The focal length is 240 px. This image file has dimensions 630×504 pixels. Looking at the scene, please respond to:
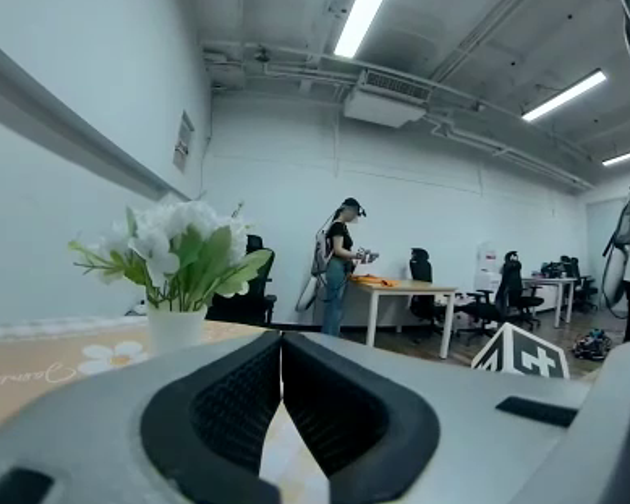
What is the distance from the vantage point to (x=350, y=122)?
327.8cm

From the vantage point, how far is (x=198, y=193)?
114.09 inches

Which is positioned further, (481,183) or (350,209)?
(481,183)

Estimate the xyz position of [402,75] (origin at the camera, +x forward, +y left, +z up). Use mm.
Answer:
(2340, -1083, 1975)

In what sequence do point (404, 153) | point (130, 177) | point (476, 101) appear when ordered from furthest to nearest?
point (404, 153), point (476, 101), point (130, 177)

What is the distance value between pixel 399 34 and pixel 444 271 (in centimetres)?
328.6

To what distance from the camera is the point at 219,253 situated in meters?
0.193

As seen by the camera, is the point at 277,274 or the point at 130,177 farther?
the point at 277,274

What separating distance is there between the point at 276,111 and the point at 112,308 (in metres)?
3.098

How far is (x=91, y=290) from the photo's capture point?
1175mm

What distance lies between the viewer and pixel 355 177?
3.324 m

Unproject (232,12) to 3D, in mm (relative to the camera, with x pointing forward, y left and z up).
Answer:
(1587, 726, 2312)

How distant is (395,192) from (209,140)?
2.759 metres

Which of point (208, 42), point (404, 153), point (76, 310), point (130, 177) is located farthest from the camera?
point (404, 153)

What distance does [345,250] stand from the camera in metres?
2.599

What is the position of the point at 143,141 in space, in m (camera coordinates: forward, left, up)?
(1.341, 1.204, 0.756)

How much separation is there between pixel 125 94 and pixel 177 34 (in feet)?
3.244

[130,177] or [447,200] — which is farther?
[447,200]

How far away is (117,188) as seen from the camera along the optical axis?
1.336 meters

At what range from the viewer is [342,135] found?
3262 mm

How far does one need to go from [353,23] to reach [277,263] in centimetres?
274.8

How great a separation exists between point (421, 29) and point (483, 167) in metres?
2.646

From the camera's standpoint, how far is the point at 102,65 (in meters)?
0.713
